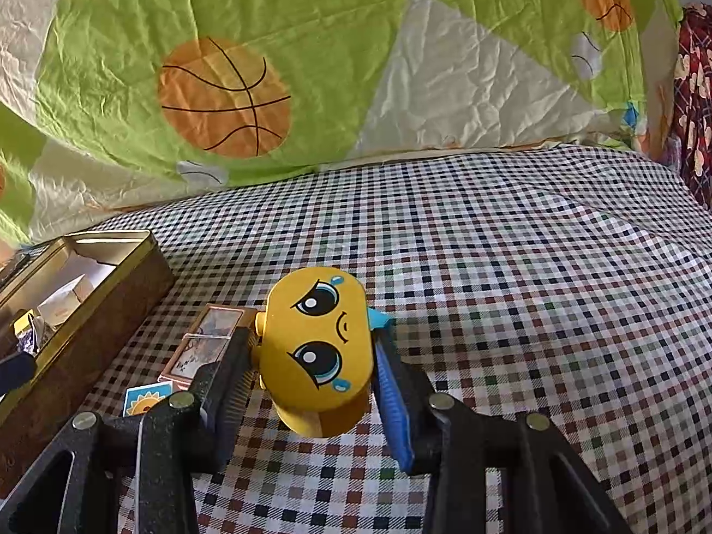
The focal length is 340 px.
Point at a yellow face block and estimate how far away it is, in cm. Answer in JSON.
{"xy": [315, 352], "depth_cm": 10.7}
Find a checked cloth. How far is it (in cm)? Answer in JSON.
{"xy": [567, 281], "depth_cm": 18.7}
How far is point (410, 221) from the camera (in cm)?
29.5
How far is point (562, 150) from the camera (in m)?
0.334
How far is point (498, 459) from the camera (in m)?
0.061
